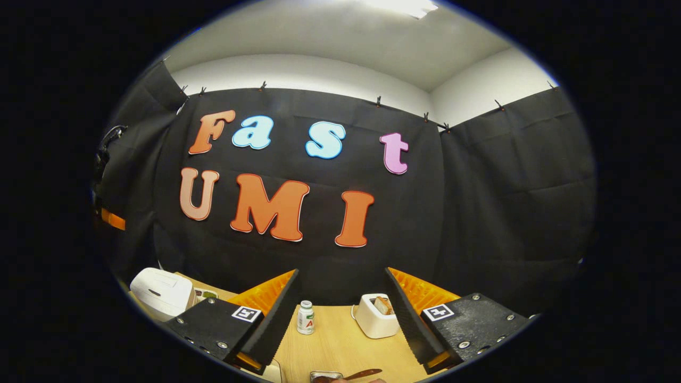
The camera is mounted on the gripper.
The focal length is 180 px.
Tell me how far it is between the spot at x=348, y=101 and the spot at x=305, y=174.
Options: 36.8 centimetres | 57.8 centimetres
=> 57.8 centimetres
Estimate the camera's range to the spot at x=277, y=166.
Options: 12.8 centimetres | 41.7 centimetres | 75.3 centimetres | 23.1 centimetres
=> 75.3 centimetres
The spot at x=348, y=101 is less than 60 centimetres from camera, true?
Options: No | Yes
=> No
depth of the spot at x=433, y=101
Options: 292.8 centimetres | 160.0 centimetres
=> 160.0 centimetres
At what distance from the camera does the spot at x=299, y=250 appear?
Options: 72.3 centimetres | 42.3 centimetres | 123.4 centimetres | 210.8 centimetres
=> 72.3 centimetres
the depth at the spot at x=305, y=174?
Options: 42.9 centimetres | 77.4 centimetres
=> 77.4 centimetres
Is the spot at x=367, y=197 out past 50 centimetres from the camera?
Options: Yes | No
=> Yes
